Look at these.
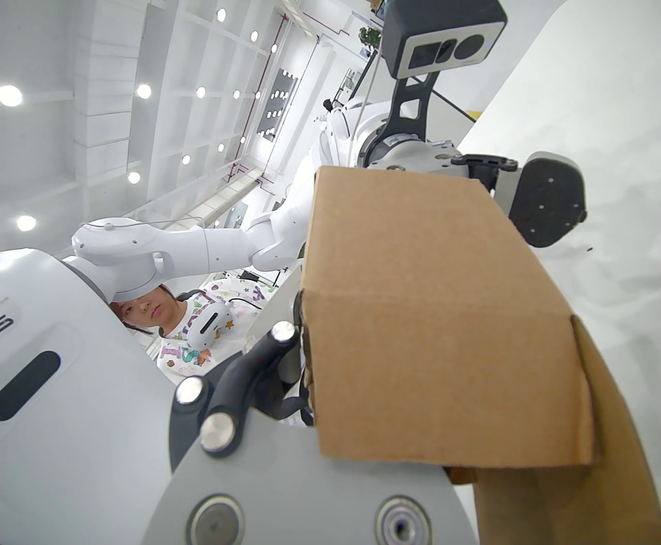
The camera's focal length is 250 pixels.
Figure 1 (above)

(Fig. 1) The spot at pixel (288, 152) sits 6.40 meters from the camera.
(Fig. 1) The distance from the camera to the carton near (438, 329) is 0.06 meters.
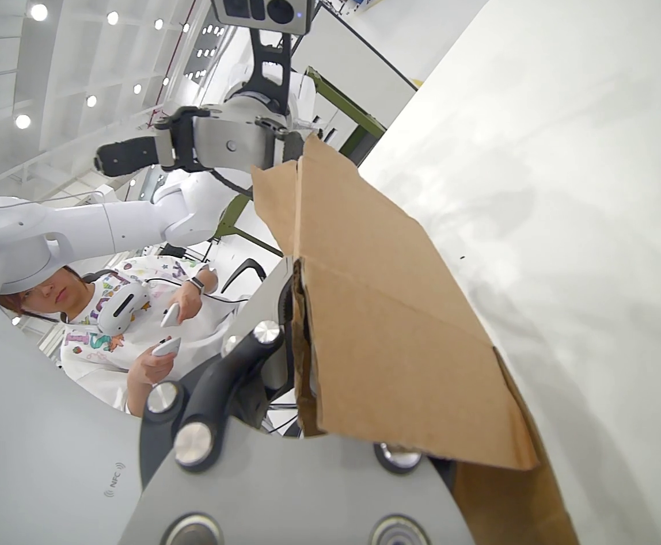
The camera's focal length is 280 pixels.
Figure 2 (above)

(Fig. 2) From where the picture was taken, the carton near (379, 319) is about 0.08 meters away.
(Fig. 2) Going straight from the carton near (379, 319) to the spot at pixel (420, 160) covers 0.39 meters.
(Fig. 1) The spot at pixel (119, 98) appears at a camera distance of 3.92 meters.
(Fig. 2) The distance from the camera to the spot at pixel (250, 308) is 0.10 meters.
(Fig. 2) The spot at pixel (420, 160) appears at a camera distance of 0.40 meters.
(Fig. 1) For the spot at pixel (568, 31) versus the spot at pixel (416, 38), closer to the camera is the spot at pixel (416, 38).
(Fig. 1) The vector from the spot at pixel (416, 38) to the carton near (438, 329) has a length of 0.16 meters.
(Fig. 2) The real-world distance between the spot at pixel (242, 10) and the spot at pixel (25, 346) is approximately 0.42 meters.
